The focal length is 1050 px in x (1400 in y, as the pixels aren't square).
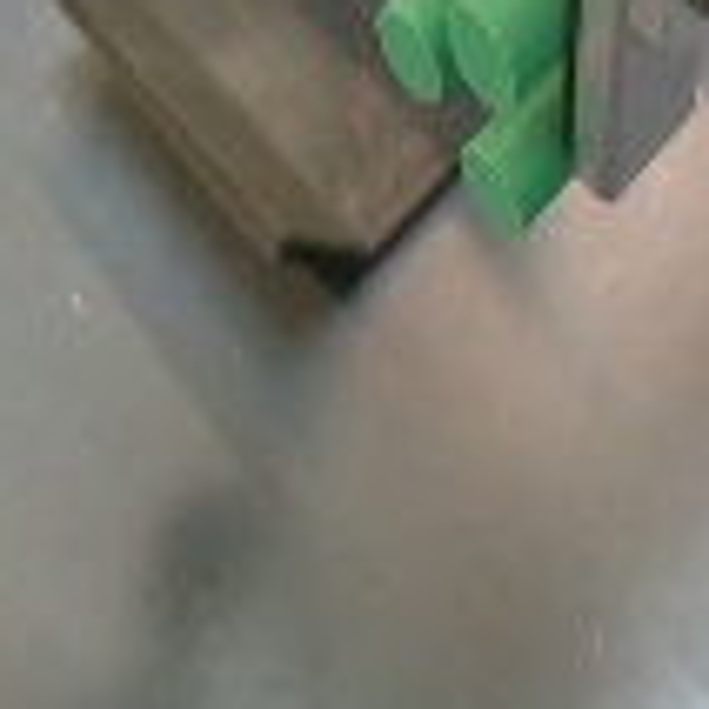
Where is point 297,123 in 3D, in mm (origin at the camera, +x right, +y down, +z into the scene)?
(-17, -54, 326)

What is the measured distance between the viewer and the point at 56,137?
0.346 m

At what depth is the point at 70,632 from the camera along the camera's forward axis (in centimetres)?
27.7

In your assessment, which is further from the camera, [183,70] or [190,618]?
[183,70]

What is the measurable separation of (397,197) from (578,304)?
5.9 cm

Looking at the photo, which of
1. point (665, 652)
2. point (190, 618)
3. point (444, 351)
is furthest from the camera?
point (444, 351)

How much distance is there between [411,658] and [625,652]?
52 mm

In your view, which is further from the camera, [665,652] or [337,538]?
[337,538]

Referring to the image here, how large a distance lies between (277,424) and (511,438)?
6.4 centimetres

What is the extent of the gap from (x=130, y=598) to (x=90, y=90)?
0.138 m

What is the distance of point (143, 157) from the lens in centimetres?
33.8

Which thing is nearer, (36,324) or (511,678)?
(511,678)

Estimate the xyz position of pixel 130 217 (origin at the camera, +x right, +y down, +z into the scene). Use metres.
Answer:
(-0.067, -0.032, 0.328)

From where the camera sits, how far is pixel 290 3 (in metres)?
0.347

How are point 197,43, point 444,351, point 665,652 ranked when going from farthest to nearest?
point 197,43 → point 444,351 → point 665,652

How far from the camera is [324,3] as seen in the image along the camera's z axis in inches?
13.60

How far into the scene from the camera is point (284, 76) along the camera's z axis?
1.098ft

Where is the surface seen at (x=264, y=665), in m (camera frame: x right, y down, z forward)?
(-0.021, 0.057, 0.266)

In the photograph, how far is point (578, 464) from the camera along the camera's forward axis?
275 millimetres

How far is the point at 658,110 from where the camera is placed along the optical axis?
12.4cm

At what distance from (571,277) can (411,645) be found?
0.093 meters

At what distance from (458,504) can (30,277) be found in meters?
0.140

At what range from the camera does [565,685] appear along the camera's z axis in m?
0.252
